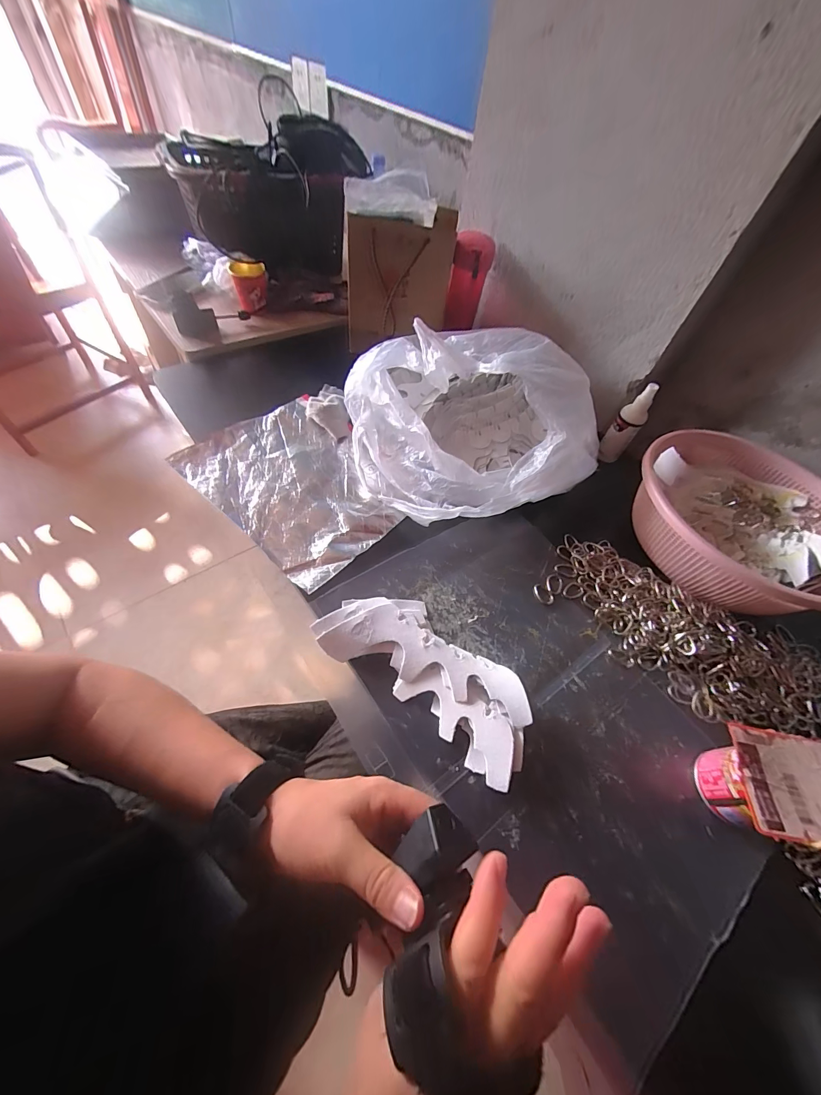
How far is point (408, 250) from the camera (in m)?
0.597
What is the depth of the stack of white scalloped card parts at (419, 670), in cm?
39.0
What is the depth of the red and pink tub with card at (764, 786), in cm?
33.5
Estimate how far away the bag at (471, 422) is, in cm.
53.1
